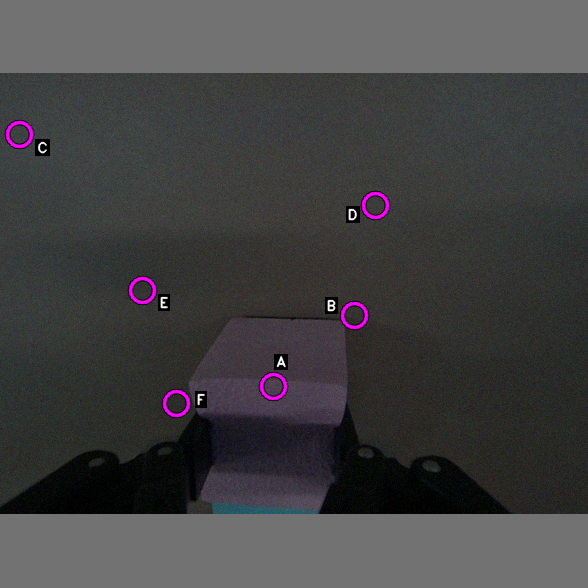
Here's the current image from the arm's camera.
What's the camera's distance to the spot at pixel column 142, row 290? 7.7 inches
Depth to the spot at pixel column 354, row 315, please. 7.4 inches
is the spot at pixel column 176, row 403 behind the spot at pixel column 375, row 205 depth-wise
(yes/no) yes
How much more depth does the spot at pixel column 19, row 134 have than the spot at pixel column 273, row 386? 1.7 inches
